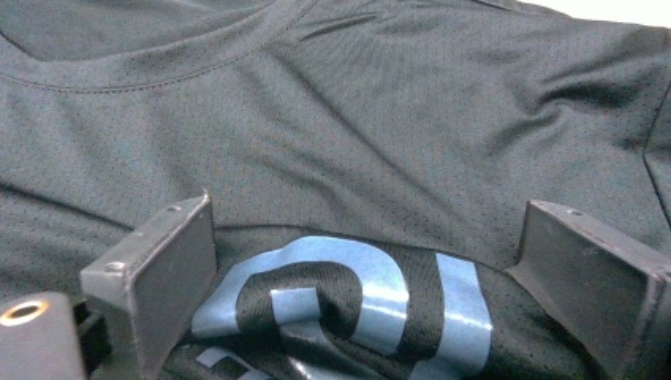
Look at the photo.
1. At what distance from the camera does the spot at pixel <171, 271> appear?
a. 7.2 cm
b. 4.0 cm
a.
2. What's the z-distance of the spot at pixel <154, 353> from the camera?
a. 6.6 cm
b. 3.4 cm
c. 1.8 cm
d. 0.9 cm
a.
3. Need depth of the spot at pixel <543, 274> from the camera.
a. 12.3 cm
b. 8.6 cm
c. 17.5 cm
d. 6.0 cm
b.
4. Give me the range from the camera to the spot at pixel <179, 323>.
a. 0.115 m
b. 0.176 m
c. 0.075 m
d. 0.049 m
c.
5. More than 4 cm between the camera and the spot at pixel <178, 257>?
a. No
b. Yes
b.
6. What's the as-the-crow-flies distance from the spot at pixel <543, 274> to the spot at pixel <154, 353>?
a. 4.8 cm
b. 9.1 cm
b.
